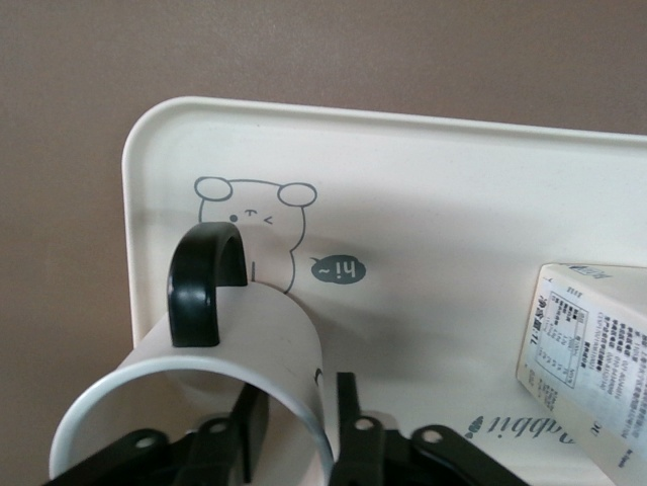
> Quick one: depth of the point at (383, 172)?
Roughly 0.194 metres.
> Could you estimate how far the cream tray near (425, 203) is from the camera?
Maybe 0.199 metres.
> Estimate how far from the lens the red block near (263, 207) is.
I don't see any red block in this image.
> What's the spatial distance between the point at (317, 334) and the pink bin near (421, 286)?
I can't spot any pink bin.
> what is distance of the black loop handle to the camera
Roughly 0.130 metres.
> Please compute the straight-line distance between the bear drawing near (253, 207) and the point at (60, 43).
I'd say 0.112 metres.
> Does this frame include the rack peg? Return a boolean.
False
